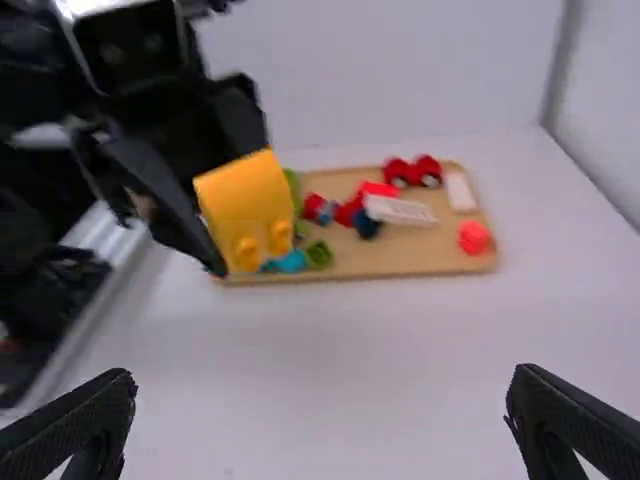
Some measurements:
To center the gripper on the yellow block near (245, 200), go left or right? Left
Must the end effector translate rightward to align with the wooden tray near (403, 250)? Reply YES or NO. YES
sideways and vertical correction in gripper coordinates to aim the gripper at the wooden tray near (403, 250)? 106 mm to the right / 161 mm down
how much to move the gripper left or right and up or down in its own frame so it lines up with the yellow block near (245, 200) 28 mm to the left / 25 mm up
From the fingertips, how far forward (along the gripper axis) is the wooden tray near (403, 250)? 394 mm
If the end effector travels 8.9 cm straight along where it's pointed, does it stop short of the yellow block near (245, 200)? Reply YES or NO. NO
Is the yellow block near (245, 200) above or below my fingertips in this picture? Above
